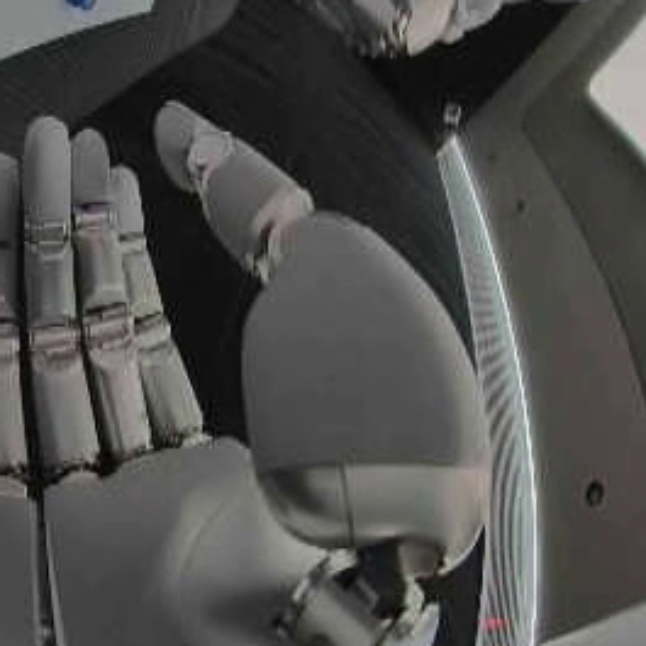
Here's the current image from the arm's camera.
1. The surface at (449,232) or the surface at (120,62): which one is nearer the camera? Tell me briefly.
The surface at (120,62) is nearer the lens.
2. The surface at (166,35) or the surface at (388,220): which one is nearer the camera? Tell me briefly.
The surface at (166,35) is nearer the lens.
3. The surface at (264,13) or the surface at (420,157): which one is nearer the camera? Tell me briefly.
The surface at (264,13) is nearer the lens.
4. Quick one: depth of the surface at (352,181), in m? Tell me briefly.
1.54 m from the camera.
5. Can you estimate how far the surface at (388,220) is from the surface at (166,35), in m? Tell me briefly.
Best guess: 1.43 m.
